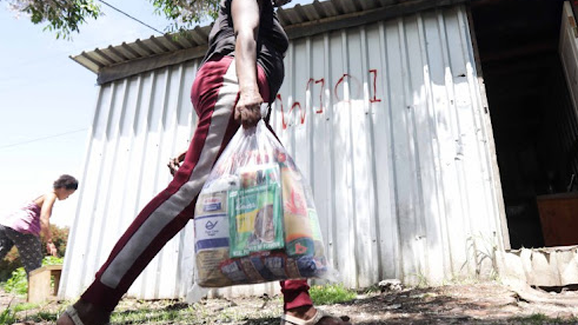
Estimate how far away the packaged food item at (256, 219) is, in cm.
158.3
